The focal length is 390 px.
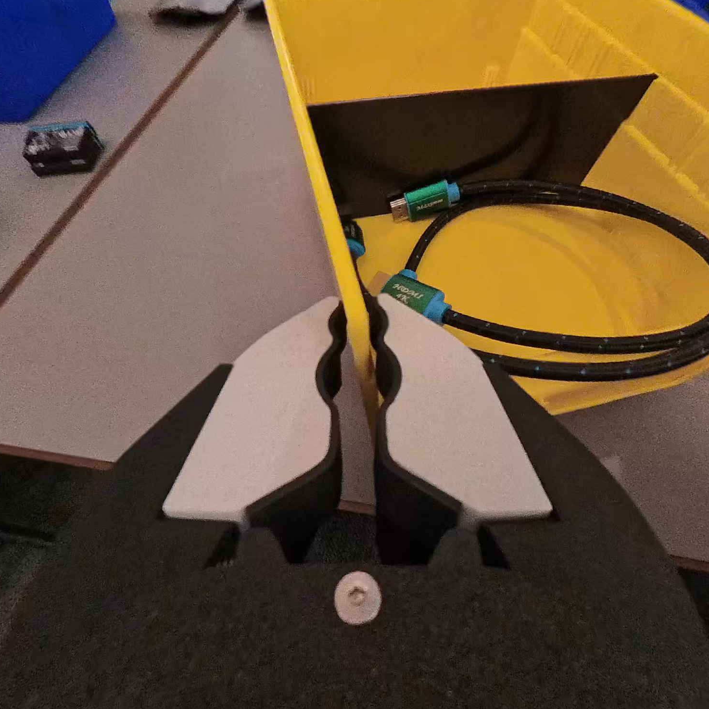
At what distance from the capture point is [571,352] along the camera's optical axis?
0.476 ft

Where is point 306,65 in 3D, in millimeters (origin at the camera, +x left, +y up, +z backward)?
(34, 212, -270)

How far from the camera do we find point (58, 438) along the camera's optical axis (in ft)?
0.727

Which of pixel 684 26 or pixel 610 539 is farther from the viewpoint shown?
pixel 684 26

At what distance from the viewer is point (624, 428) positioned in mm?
205

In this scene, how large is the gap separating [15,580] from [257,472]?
3.466 feet

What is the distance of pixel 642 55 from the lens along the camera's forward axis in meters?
0.206

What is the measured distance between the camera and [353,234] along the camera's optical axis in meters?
0.225

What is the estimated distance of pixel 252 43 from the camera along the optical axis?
0.458 m

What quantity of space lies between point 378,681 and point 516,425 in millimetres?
50

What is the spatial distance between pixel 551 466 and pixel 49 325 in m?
0.306

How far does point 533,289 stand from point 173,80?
47.9cm

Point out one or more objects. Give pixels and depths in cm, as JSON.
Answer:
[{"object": "grey tabletop", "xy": [161, 247], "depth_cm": 29.1}, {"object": "small black box", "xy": [61, 147], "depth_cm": 34.7}, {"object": "yellow bin", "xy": [401, 32], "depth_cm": 26.6}, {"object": "blue bin", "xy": [2, 37], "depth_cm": 36.9}]

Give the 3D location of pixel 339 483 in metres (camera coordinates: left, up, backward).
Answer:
(0.003, -0.025, -0.078)

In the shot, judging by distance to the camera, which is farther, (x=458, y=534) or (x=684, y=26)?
(x=684, y=26)

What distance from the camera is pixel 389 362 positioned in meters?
0.097

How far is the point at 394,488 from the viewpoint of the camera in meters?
0.072
